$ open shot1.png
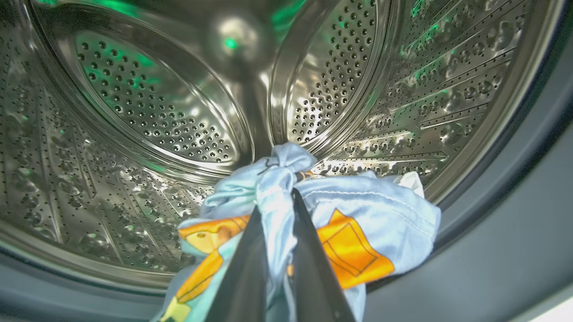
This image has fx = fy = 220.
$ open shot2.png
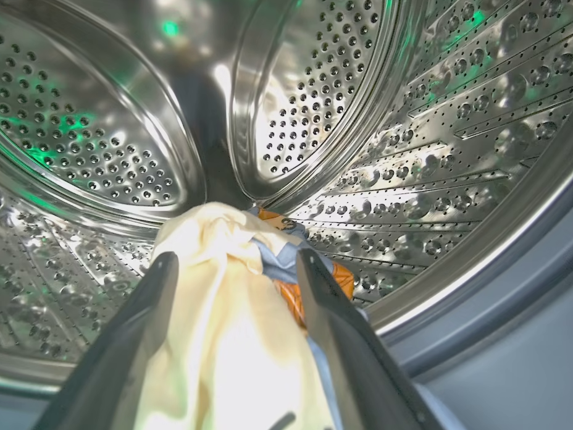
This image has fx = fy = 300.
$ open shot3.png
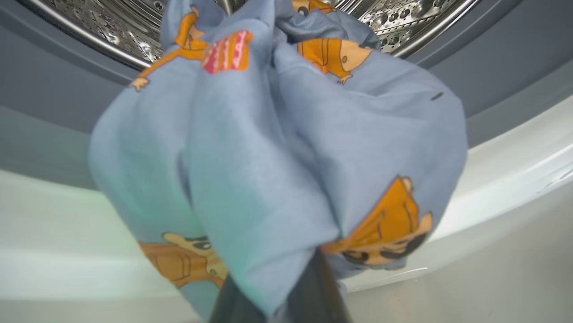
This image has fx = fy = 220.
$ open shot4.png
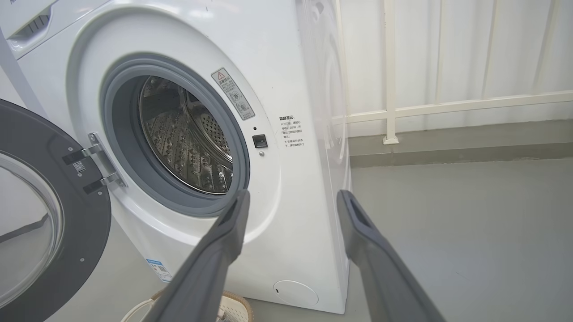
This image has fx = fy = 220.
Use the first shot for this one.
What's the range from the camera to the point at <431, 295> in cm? 14 cm
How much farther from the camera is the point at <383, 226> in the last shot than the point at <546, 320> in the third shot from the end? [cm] 58 cm
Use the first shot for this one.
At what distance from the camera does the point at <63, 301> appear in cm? 12 cm
